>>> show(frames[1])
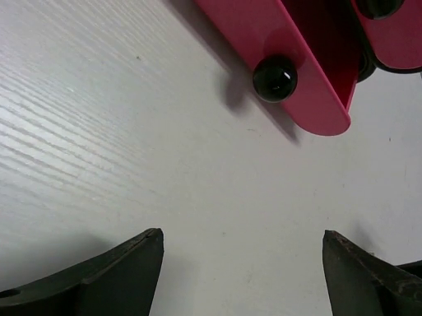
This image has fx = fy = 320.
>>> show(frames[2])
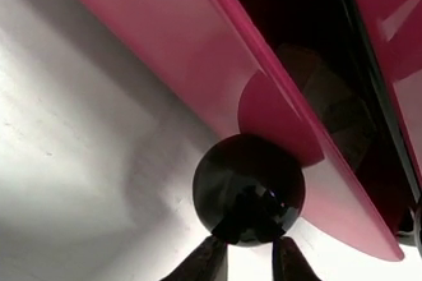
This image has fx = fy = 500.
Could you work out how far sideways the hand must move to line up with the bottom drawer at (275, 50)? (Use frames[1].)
1.9 centimetres right.
